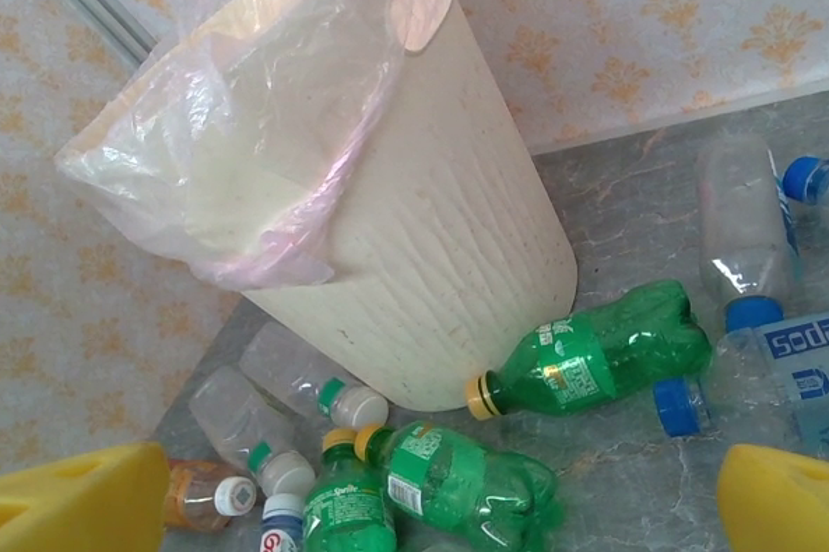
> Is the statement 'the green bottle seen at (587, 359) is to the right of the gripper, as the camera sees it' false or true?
true
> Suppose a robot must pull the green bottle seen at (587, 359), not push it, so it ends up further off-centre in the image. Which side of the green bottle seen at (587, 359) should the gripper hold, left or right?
right
